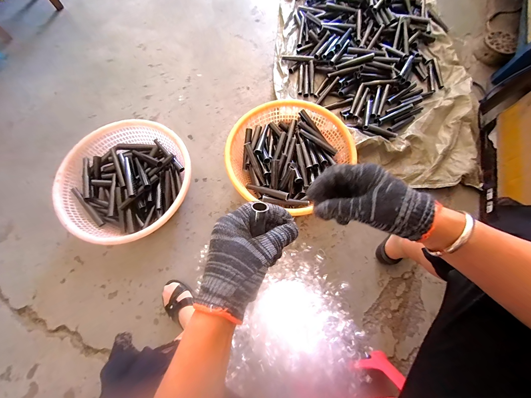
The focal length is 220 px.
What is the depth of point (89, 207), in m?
0.702
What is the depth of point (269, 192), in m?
0.702
